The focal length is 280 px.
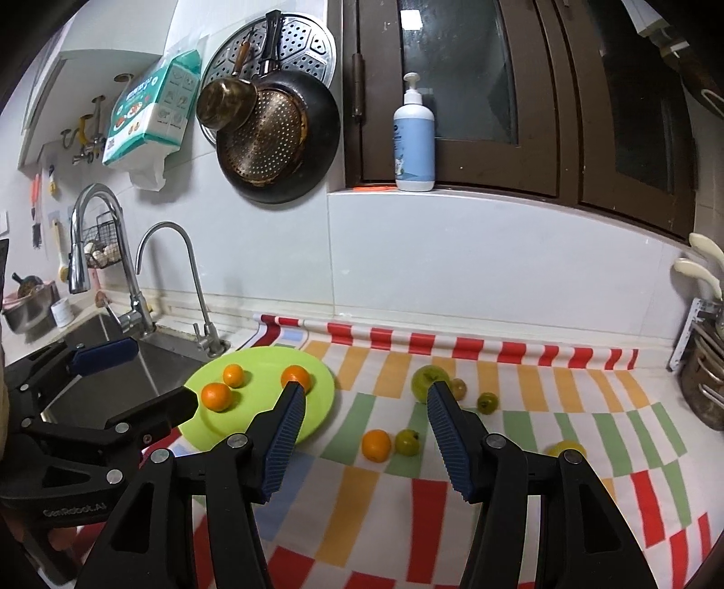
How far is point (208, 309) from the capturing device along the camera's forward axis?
54.6cm

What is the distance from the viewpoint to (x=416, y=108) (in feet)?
1.023

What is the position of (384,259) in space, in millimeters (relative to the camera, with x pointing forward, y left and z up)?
(417, -28, 80)

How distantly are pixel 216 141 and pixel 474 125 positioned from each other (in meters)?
0.429

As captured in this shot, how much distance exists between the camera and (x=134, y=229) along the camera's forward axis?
54.2cm

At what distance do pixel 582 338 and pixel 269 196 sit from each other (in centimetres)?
56.7

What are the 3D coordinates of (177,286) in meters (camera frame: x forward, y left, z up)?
(0.572, 0.464, 0.064)

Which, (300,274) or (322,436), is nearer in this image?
(322,436)

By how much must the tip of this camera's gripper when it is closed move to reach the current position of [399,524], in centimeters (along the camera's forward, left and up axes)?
(6.5, -2.9, -15.2)

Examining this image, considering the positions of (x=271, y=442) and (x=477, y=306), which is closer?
(x=271, y=442)

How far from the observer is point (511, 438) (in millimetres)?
272

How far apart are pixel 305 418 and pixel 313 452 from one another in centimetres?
4.3

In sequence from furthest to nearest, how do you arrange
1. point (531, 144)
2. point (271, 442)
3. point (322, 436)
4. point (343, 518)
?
point (531, 144), point (322, 436), point (343, 518), point (271, 442)

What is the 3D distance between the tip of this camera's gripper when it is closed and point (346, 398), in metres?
0.238

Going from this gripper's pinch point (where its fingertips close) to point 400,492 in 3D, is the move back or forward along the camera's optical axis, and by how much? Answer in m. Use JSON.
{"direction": "forward", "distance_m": 0.097}

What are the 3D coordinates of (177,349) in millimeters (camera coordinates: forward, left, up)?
(486, 396, -77)

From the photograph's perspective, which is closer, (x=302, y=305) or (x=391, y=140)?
(x=391, y=140)

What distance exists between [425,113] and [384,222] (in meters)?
0.177

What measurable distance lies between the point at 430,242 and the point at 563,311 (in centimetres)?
24.7

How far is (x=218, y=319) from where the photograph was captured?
0.548m

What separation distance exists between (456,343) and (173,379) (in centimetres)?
48.8

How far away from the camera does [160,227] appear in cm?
31.3

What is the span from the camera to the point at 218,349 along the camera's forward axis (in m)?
0.475

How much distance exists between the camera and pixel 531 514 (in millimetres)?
179

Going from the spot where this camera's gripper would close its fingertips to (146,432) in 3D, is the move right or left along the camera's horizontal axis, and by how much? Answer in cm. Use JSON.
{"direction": "left", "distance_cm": 9.5}

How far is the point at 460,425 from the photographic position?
0.286ft

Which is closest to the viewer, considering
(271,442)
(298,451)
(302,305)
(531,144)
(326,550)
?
(271,442)
